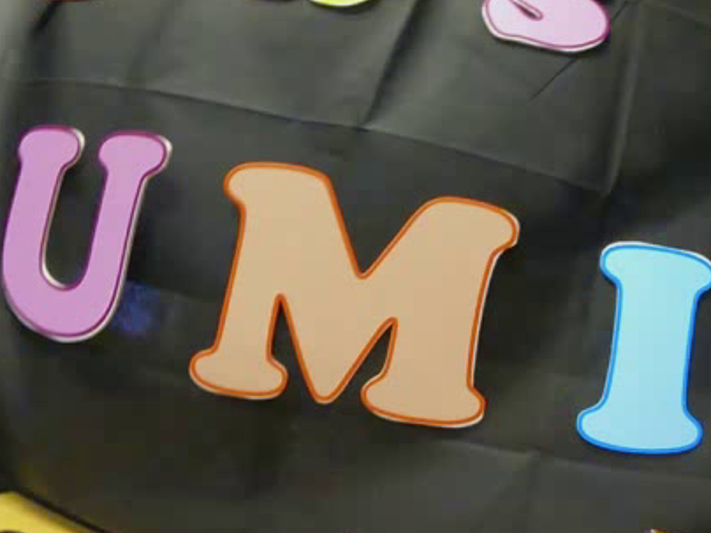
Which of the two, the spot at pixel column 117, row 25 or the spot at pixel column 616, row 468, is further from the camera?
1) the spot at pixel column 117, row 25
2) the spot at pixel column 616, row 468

1) the spot at pixel column 117, row 25

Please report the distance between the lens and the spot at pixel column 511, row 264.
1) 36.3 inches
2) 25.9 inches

2) 25.9 inches

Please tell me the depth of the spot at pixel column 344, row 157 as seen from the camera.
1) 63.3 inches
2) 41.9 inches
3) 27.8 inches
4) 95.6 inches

3) 27.8 inches

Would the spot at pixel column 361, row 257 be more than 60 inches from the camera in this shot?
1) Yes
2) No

2) No

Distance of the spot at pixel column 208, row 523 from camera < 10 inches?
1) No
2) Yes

1) No

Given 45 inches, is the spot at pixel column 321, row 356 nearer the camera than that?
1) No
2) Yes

2) Yes

